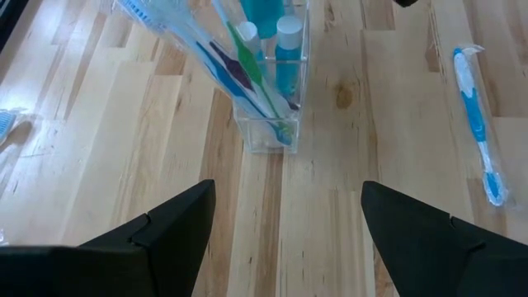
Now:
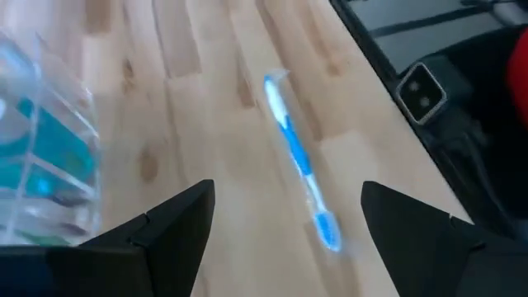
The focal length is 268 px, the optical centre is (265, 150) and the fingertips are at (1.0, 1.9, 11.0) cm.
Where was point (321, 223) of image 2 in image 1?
[490, 180]
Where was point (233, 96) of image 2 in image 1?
[422, 59]
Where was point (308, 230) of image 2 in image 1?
[471, 184]
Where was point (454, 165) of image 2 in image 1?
out of view
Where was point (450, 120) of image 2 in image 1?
out of view
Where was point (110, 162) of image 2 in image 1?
[313, 84]
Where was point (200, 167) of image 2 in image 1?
[384, 108]
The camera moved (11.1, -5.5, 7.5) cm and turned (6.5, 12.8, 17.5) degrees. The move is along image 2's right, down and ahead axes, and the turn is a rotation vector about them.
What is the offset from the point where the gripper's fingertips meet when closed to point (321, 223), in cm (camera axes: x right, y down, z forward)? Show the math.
In image 1: (490, 180)
Lens distortion: small
With the camera's turn undone = (490, 180) rotated by (-6.5, -12.8, -17.5) degrees = (407, 153)
Shift in x = 407 - 321 = 86 px
Pixels from centre = 407 - 265 = 142 px
Depth = (focal length * move right - pixels from centre * move ahead) / shift = (268 * 11.1 - 142 * 7.5) / 86 = (2974.8 - 1065) / 86 = 1909.8 / 86 = 22.2 cm
Right of the camera = (x - centre x) * depth / focal length = (321 - 265) * 22.2 / 268 = 4.6 cm
Down from the camera = (y - centre y) * depth / focal length = (223 - 150) * 22.2 / 268 = 6.0 cm
Offset = (right, down, depth) - fingertips = (4.6, 6.0, 22.2) - (1.0, 1.9, 11.0) = (3.6, 4.1, 11.2) cm
Between the fingers? no
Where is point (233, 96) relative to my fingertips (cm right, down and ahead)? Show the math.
In image 1: (422, 59)
Lens distortion: small
With the camera's turn undone = (422, 59) rotated by (-6.5, -12.8, -17.5) degrees = (321, 68)
Shift in x = 321 - 233 = 88 px
Pixels from centre = 321 - 265 = 56 px
Depth = (focal length * move right - pixels from centre * move ahead) / shift = (268 * 11.1 - 56 * 7.5) / 88 = (2974.8 - 420) / 88 = 2554.8 / 88 = 29.0 cm
Right of the camera = (x - centre x) * depth / focal length = (233 - 265) * 29.0 / 268 = -3.5 cm
Down from the camera = (y - centre y) * depth / focal length = (96 - 150) * 29.0 / 268 = -5.8 cm
Offset = (right, down, depth) - fingertips = (-3.5, -5.8, 29.0) - (1.0, 1.9, 11.0) = (-4.5, -7.7, 18.0) cm
Between the fingers? no
